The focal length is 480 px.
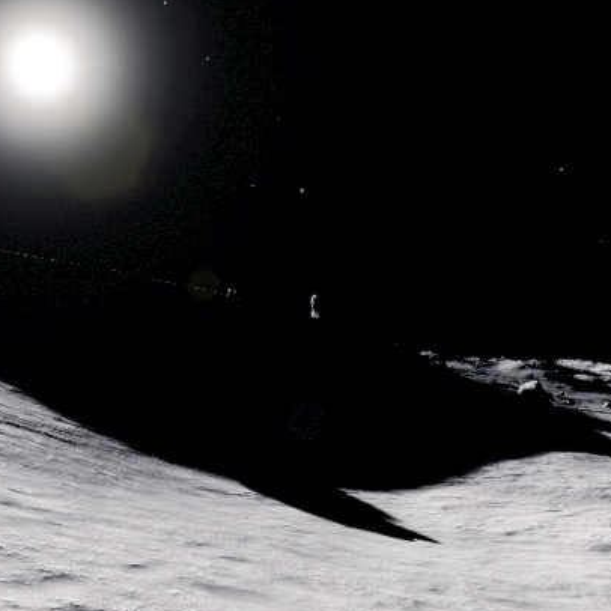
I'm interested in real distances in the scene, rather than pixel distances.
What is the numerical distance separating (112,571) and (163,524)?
172 inches

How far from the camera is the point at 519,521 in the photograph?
20.3 metres

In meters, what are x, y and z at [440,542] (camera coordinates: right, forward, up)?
(4.18, 15.39, -7.67)

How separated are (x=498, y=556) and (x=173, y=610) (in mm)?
12154

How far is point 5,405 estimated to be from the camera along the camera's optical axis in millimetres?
21176

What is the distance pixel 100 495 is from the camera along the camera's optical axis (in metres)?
11.9

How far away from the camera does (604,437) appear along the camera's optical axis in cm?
5580

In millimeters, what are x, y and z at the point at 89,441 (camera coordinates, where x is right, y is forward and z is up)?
(-9652, 19907, -6148)

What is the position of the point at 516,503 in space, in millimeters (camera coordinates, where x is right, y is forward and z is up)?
(10046, 24042, -9795)

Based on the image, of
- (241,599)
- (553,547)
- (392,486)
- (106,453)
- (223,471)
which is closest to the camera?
(241,599)

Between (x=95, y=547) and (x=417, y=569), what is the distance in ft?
24.1

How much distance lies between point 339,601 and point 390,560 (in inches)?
185

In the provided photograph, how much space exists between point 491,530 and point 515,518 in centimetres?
303

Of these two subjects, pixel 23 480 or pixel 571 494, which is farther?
pixel 571 494

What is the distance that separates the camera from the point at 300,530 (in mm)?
13292

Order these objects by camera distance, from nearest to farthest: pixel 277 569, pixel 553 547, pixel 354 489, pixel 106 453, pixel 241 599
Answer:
pixel 241 599 → pixel 277 569 → pixel 553 547 → pixel 106 453 → pixel 354 489

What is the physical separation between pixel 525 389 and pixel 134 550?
83.8 meters

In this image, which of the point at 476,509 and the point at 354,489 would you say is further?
the point at 354,489

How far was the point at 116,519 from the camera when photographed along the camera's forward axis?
31.5 feet

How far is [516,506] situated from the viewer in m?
23.4

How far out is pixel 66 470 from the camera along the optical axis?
544 inches

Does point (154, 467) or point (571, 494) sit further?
point (571, 494)

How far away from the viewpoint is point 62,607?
15.3 ft
